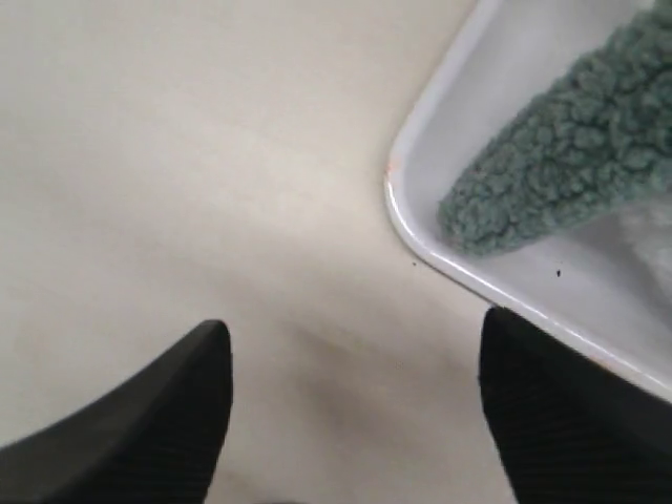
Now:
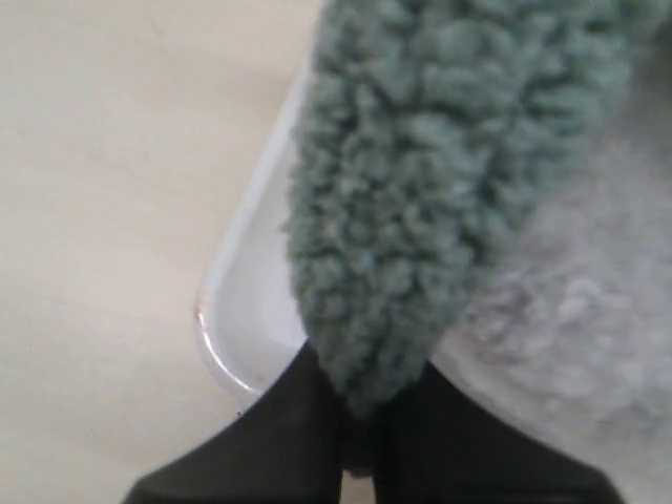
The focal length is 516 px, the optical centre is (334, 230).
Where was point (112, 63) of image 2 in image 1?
out of view
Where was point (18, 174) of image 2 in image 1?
out of view
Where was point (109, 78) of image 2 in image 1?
out of view
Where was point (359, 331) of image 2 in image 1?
moved
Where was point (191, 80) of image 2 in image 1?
out of view
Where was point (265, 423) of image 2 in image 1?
on the gripper
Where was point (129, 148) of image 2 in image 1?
out of view
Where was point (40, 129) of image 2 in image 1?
out of view
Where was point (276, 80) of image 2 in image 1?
out of view
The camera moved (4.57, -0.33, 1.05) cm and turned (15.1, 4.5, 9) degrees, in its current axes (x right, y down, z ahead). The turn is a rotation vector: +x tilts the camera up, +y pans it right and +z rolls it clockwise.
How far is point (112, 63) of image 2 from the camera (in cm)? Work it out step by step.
In image 1: out of view, so can't triangulate
Depth by eye ≈ 21.0 cm
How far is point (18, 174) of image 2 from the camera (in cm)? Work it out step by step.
In image 1: out of view, so can't triangulate
Depth by eye ≈ 19.5 cm
